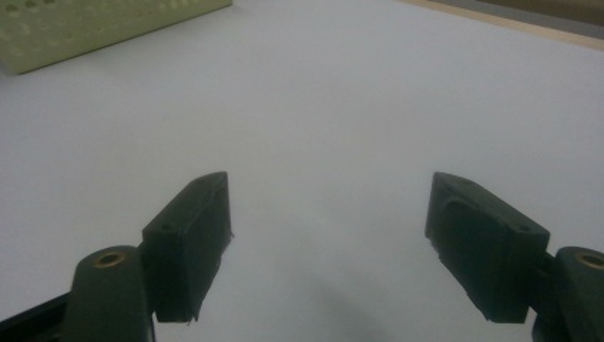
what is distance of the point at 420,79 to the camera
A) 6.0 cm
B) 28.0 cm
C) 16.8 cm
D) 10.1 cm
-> B
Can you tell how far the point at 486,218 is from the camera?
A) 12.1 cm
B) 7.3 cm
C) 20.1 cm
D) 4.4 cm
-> B
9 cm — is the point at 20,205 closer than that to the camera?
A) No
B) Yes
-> A
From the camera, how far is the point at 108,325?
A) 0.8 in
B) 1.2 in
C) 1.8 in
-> C
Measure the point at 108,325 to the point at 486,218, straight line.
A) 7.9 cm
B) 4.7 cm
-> A
